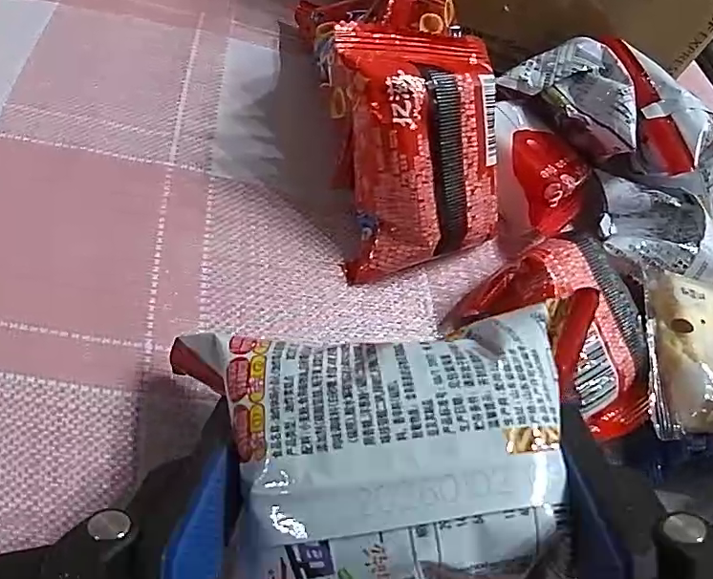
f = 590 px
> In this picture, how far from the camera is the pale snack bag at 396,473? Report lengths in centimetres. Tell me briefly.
Approximately 9.1 centimetres.
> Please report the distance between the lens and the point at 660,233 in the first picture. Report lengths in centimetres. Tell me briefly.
Looks like 20.7 centimetres.
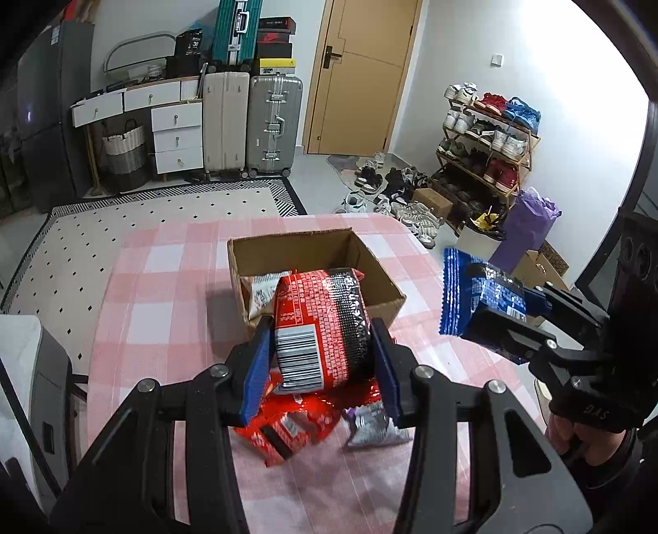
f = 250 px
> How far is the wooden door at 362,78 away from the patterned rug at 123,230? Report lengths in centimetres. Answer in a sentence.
My estimate is 235.5 centimetres.
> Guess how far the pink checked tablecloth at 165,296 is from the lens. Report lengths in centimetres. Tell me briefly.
41.9 centimetres from the camera.
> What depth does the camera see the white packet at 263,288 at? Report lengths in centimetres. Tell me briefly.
Somewhere near 40.4 centimetres.
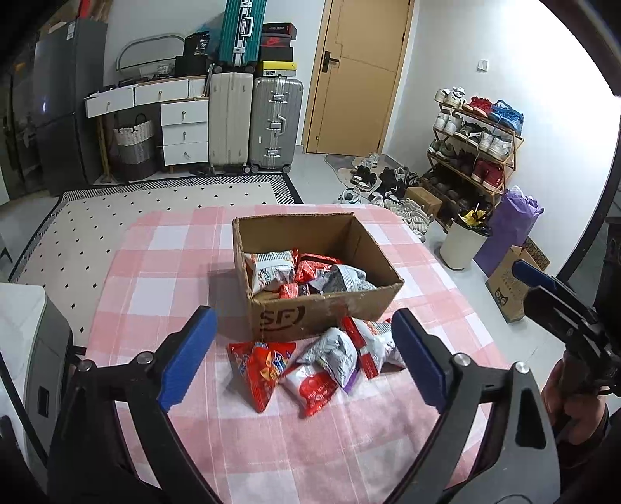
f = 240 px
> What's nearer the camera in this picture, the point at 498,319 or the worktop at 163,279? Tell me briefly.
Should be the worktop at 163,279.
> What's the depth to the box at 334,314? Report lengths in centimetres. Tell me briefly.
Roughly 31.6 centimetres.
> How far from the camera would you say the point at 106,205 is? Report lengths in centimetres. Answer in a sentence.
The camera is 124.7 centimetres from the point at 106,205.
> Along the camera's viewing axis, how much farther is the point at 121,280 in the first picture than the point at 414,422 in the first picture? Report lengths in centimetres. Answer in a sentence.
My estimate is 6.8 centimetres.
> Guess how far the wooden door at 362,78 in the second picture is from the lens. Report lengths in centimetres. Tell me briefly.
Roughly 199.3 centimetres from the viewpoint.
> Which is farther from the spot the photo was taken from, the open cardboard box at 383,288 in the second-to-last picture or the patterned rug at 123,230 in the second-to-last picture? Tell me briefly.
Looks like the patterned rug.
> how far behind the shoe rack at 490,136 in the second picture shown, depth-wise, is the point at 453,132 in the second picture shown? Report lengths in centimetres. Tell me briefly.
27.6 centimetres farther.
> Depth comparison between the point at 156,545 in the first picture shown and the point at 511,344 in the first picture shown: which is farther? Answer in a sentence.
The point at 511,344 in the first picture shown sits farther back.
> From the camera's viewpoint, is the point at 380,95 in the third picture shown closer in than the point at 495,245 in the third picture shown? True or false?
false
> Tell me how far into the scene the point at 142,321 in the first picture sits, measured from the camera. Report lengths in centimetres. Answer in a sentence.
It's about 16.0 centimetres away.
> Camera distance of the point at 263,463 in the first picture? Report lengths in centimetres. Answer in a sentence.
It's 9.3 centimetres away.
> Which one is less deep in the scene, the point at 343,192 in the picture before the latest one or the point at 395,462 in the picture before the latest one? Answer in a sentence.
The point at 395,462 in the picture before the latest one is closest.
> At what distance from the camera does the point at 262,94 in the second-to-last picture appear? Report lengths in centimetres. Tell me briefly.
Approximately 140.5 centimetres.
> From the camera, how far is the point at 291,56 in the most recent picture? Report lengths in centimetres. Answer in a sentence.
I'd say 140.9 centimetres.
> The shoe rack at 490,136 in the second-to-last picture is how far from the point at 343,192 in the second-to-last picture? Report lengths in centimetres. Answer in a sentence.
I'd say 113.9 centimetres.
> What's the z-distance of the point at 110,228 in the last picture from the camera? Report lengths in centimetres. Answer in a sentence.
Its depth is about 109.2 centimetres.
